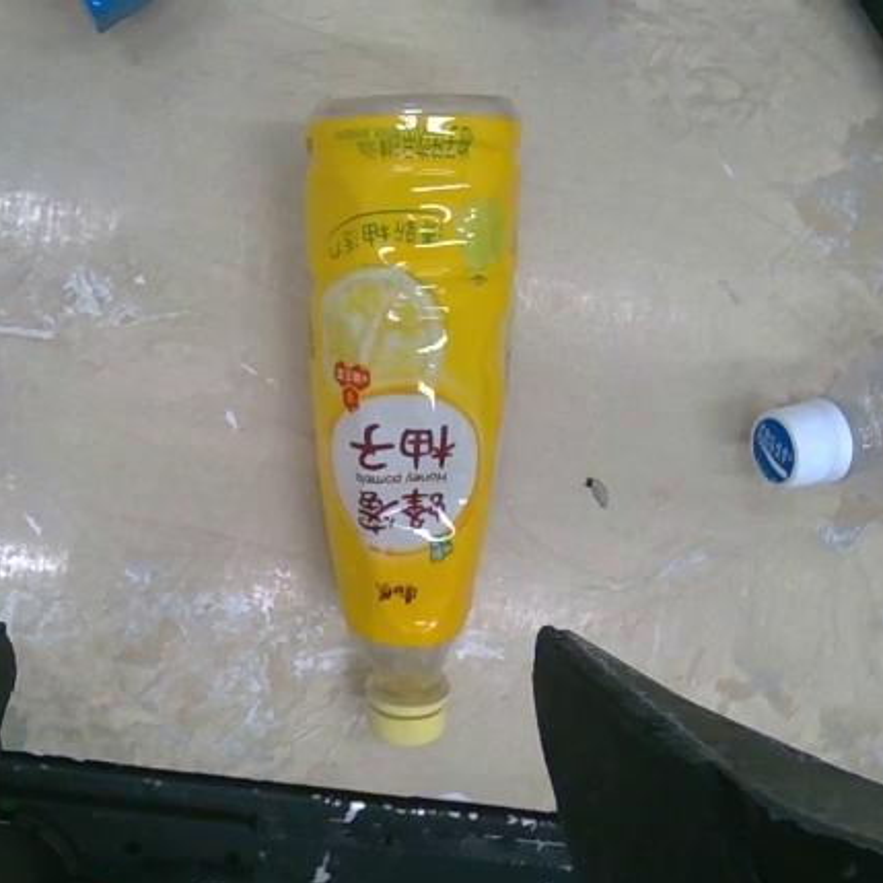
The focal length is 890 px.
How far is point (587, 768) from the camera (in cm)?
12.0
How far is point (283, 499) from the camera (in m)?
0.334
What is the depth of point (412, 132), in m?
0.246
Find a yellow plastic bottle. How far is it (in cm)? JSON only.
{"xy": [412, 184], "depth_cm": 24.9}
